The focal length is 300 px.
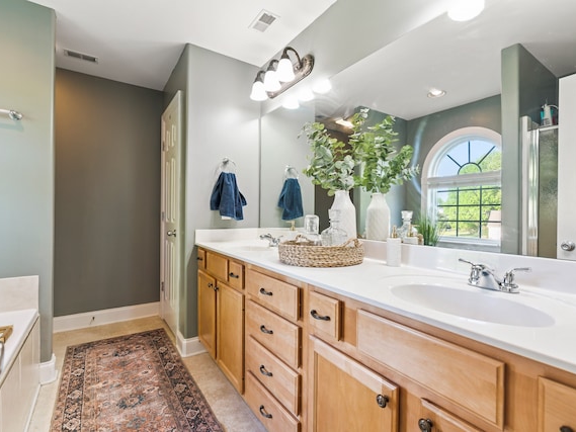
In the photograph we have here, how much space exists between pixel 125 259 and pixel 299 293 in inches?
99.0

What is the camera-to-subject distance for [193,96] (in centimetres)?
231

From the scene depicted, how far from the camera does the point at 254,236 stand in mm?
2582

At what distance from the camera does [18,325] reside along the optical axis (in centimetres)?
164

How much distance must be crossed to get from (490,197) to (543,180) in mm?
175

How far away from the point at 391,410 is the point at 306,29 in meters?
2.19

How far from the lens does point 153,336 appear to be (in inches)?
102

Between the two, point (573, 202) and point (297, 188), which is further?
point (297, 188)

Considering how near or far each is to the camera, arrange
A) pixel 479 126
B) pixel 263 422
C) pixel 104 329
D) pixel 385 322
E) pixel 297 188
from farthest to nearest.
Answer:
pixel 104 329 > pixel 297 188 > pixel 263 422 > pixel 479 126 > pixel 385 322

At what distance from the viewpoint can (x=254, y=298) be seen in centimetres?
147

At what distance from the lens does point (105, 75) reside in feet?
9.40

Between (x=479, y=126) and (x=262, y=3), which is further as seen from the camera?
(x=262, y=3)

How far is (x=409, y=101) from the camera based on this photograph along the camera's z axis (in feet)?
4.51

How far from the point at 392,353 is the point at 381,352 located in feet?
0.13

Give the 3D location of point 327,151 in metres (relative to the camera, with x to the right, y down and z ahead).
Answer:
(0.23, -0.37, 1.67)

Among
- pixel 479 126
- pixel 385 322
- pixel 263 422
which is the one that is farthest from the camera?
pixel 263 422

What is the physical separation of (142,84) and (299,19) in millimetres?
1900

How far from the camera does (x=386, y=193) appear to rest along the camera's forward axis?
59.1 inches

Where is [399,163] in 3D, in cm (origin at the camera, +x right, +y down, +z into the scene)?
(55, -26, 143)

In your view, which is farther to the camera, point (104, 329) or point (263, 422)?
point (104, 329)

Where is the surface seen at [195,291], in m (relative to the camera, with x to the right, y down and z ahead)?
(-0.72, 0.60, 2.37)

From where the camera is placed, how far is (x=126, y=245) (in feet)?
9.94

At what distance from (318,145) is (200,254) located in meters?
1.21
